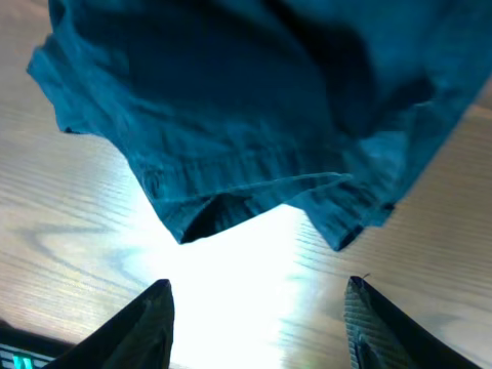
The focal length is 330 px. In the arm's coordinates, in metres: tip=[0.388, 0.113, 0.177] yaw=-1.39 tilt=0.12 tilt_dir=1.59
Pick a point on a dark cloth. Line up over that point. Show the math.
Dark cloth: at (271, 103)
Going straight down, the gripper lands at: (285, 132)
Error right in the image ≈ -0.002 m
Error up in the image ≈ 0.042 m
Image right, in the arm's axes = (cos(yaw), sin(yaw)) = (cos(-1.39), sin(-1.39)) = (0.180, -0.984)
Image up, in the arm's axes = (-sin(yaw), cos(yaw)) = (0.984, 0.180)
Move = error right × image right + error up × image up = -0.002 × (0.180, -0.984) + 0.042 × (0.984, 0.180) = (0.041, 0.010) m
New position = tip + move = (0.388, 0.113) + (0.041, 0.010) = (0.429, 0.123) m
Distance to move = √(0.041² + 0.010²) = 0.042 m
Lined up to begin with (within 0.02 m)? 0.042 ≥ 0.02, so no
